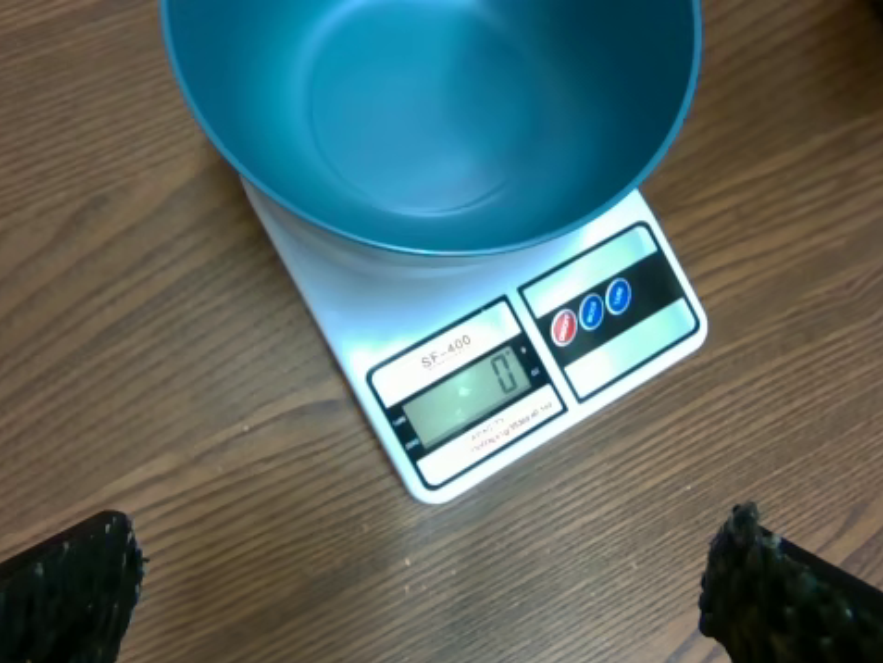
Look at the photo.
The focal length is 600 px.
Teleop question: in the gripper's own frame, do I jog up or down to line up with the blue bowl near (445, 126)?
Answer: up
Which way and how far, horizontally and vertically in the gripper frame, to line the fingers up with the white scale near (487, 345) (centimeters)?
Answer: right 2.3 cm, down 4.1 cm
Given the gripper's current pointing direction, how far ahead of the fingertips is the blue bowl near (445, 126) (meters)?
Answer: 0.184 m
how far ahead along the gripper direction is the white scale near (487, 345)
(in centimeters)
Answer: 15.1 cm
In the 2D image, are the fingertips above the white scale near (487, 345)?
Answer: no
